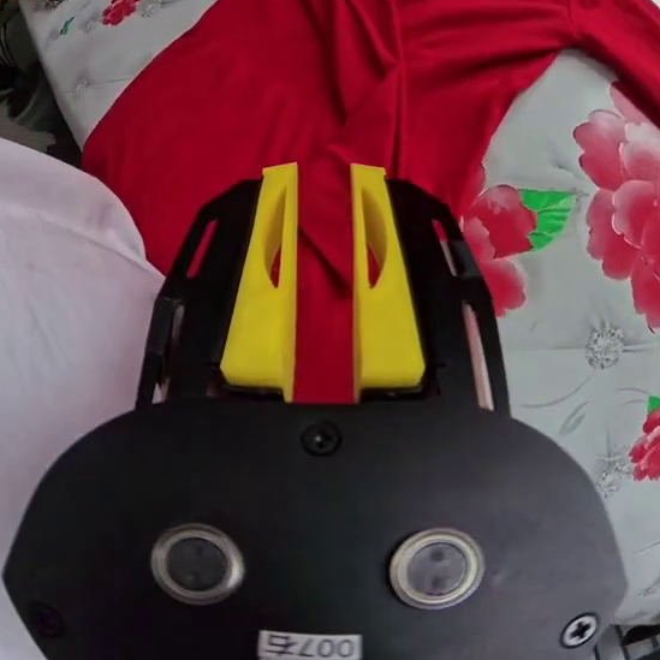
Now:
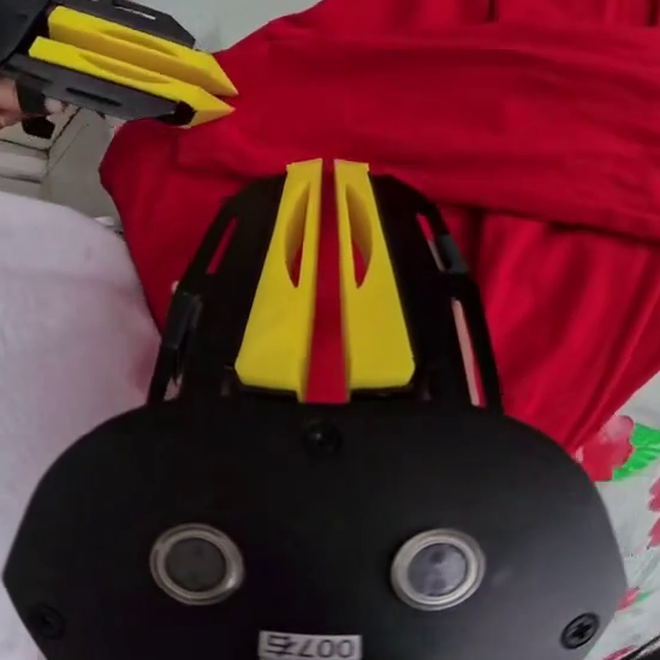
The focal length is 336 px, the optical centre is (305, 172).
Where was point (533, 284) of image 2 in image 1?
[368, 113]
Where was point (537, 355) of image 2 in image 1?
[392, 154]
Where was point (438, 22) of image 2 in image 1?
[277, 4]
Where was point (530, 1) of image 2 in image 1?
out of view
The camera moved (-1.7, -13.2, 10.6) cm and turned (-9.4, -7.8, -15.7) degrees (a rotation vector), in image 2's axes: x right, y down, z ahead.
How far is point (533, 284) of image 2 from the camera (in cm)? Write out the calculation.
Match in image 1: (368, 113)
Lens distortion: too large to triangulate
Estimated depth ≈ 15.3 cm
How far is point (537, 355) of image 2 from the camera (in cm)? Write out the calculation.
Match in image 1: (392, 154)
Lens distortion: too large to triangulate
Estimated depth ≈ 14.3 cm
